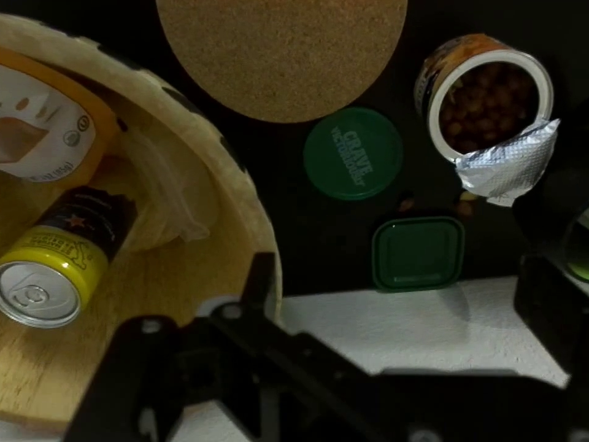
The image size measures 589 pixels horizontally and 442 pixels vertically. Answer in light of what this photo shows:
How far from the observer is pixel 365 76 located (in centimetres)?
35.7

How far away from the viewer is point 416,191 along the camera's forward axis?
415 millimetres

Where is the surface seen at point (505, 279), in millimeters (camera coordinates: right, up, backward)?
(222, -61, -467)

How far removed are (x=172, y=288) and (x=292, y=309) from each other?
0.446 feet

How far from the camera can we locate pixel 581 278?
0.347 metres

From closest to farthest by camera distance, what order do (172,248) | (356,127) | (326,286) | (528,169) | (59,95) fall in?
(59,95) < (528,169) < (356,127) < (172,248) < (326,286)

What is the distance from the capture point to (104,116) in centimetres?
32.7

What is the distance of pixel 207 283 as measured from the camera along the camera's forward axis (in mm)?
376

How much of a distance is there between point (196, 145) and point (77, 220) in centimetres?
12.4

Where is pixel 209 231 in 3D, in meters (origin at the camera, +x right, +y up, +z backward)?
(-0.066, -0.008, -0.354)

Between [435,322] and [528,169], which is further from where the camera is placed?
[435,322]

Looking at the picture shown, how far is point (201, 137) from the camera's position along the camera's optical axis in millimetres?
232

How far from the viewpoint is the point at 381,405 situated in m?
0.075

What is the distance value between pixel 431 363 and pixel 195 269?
246 millimetres

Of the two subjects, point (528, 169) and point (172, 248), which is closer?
point (528, 169)

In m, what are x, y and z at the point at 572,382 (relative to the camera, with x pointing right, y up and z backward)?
(0.052, -0.030, -0.083)

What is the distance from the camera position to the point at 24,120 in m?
0.287

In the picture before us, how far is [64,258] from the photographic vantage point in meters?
0.281

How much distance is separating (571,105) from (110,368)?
0.408m

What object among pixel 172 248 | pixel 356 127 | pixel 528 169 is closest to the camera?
pixel 528 169

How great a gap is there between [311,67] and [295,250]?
0.182m

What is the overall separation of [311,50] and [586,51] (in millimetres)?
217

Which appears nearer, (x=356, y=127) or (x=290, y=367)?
(x=290, y=367)
